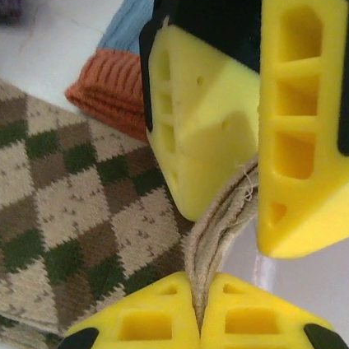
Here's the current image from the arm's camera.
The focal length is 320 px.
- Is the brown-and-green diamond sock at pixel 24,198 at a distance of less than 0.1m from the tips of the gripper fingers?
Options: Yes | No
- Yes
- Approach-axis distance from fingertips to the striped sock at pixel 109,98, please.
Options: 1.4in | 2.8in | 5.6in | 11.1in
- 2.8in
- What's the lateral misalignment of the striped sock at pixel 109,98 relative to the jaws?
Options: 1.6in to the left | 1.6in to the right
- 1.6in to the left
